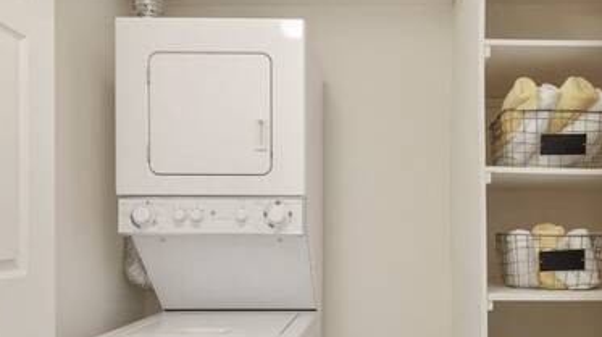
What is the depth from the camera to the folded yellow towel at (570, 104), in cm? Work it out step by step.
Edges: (547, 130), (596, 87)
Physical size parallel to the image plane ≈ 22.0 cm
Size in the image = √((596 - 547)² + (130 - 87)²) = 65 px
Focal length ≈ 580 px
Distance = focal length · physical size / size in the image = 580 · 22.0 / 65 = 196.3 cm
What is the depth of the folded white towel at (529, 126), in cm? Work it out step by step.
Edges: (531, 78), (501, 165)
Physical size parallel to the image plane ≈ 31.4 cm
Size in the image = √((531 - 501)² + (165 - 78)²) = 92 px
Distance = focal length · physical size / size in the image = 580 · 31.4 / 92 = 198.0 cm
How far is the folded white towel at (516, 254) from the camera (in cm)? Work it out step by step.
Edges: (519, 228), (519, 288)
Physical size parallel to the image plane ≈ 20.5 cm
Size in the image = 288 - 228 = 60 px
Distance = focal length · physical size / size in the image = 580 · 20.5 / 60 = 198.2 cm
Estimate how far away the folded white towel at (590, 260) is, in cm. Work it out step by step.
Edges: (578, 228), (578, 289)
Physical size parallel to the image plane ≈ 20.9 cm
Size in the image = 289 - 228 = 61 px
Distance = focal length · physical size / size in the image = 580 · 20.9 / 61 = 198.7 cm
